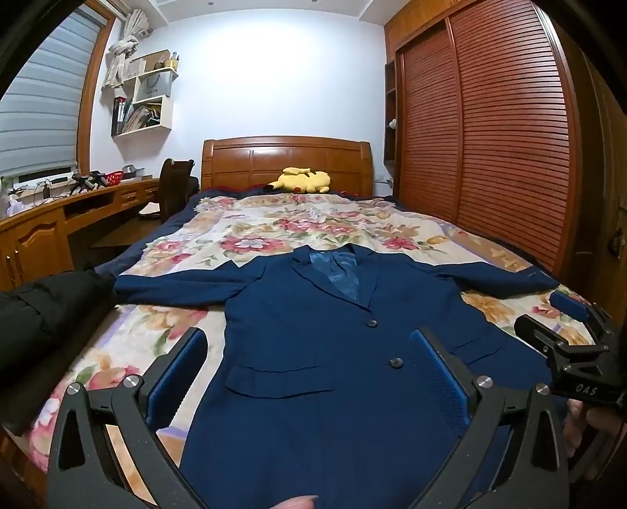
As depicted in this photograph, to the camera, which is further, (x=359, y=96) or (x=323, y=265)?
(x=359, y=96)

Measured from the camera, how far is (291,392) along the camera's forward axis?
8.64 inches

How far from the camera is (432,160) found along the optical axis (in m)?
1.160

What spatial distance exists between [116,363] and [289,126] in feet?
6.136

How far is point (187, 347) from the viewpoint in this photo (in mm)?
89

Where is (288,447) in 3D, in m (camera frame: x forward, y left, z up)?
(0.159, 0.016, -0.155)

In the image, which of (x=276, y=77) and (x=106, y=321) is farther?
(x=276, y=77)

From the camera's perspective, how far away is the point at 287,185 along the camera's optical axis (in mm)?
1517

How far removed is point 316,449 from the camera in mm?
158

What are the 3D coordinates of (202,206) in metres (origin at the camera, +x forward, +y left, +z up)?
(1.233, 0.585, 0.314)

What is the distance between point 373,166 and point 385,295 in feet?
5.657

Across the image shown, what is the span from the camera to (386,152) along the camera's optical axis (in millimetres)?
1802

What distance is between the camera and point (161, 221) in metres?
1.075

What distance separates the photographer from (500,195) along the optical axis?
0.718 meters

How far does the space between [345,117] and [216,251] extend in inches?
65.71

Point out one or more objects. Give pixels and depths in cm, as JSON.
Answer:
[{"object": "jacket", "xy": [313, 344], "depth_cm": 29.4}, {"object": "bed", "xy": [176, 242], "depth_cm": 70.3}]

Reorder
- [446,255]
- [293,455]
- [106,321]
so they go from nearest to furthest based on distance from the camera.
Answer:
[293,455], [106,321], [446,255]

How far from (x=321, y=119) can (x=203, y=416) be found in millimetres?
1983
